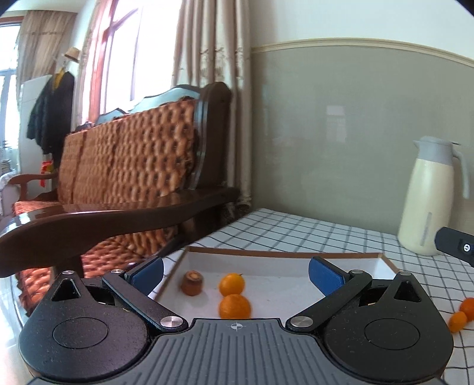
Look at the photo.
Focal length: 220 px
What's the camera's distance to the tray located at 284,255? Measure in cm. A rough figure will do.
33
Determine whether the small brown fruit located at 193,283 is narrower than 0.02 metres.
no
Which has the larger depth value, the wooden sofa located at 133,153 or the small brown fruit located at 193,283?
wooden sofa
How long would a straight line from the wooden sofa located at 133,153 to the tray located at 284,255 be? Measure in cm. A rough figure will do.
67
